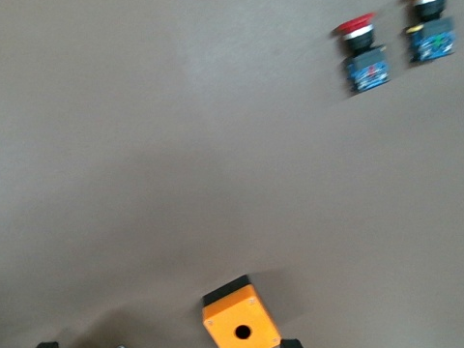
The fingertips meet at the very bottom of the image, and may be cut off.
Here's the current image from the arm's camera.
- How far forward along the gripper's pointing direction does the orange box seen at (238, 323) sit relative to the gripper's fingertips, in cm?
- ~28.6 centimetres.
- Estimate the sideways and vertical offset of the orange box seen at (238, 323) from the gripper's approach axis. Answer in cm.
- Right by 6.7 centimetres; down by 11.3 centimetres.
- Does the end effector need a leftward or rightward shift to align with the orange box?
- Right.
